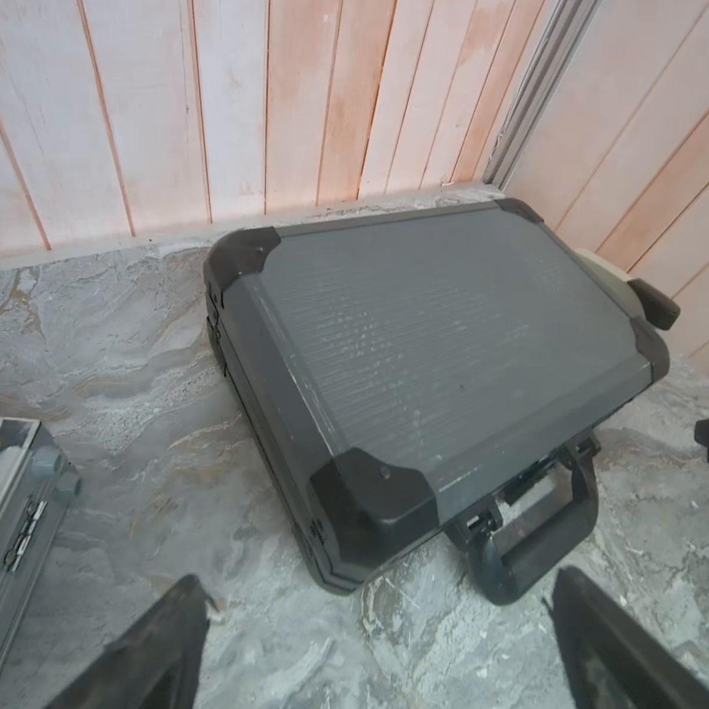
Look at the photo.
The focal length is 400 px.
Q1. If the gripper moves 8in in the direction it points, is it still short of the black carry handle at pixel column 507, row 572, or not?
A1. No.

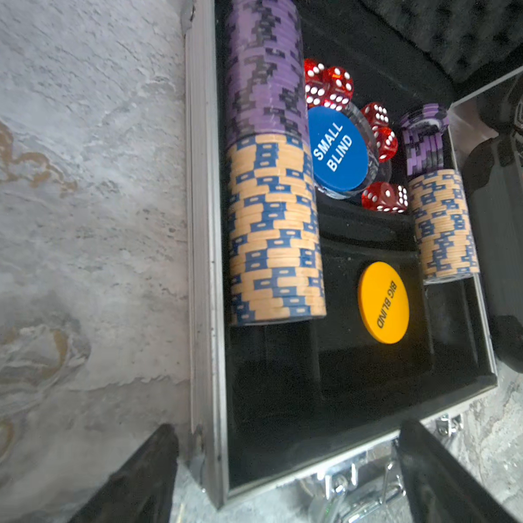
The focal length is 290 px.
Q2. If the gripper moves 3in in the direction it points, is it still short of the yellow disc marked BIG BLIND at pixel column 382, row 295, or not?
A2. Yes.

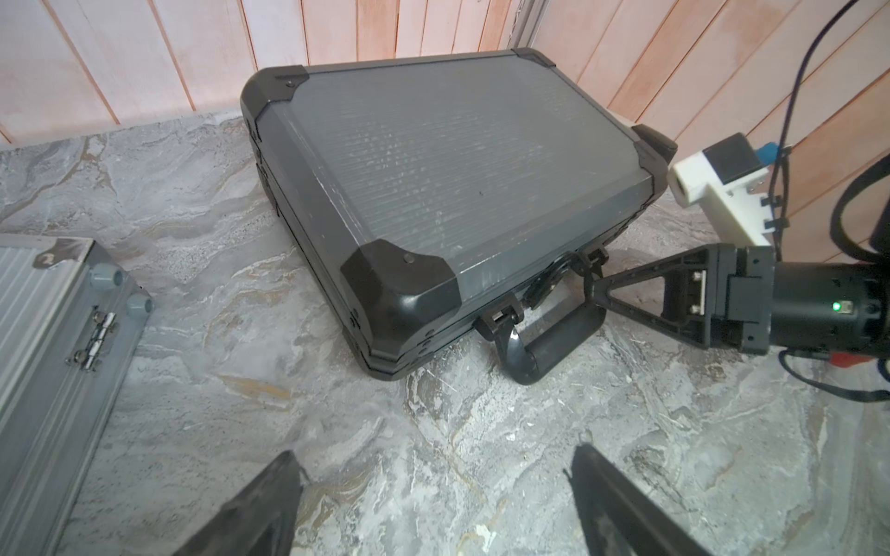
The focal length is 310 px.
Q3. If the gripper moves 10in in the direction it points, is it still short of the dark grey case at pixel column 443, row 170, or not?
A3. No.

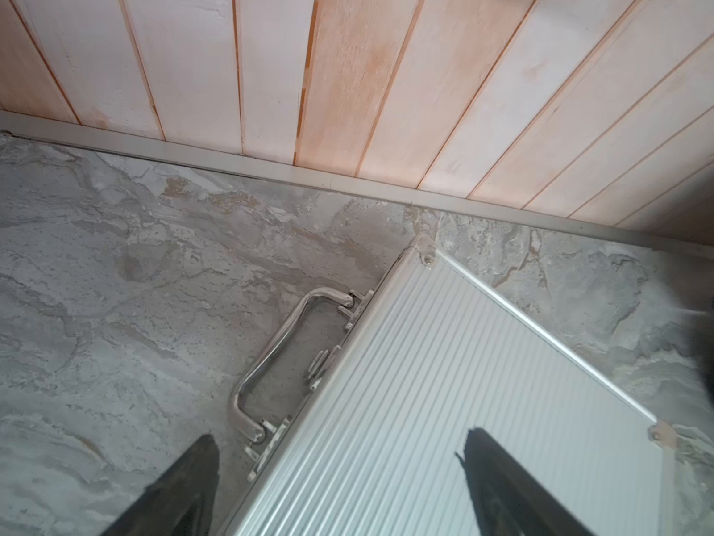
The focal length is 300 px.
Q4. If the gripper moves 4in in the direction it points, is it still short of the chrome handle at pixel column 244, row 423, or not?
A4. No.

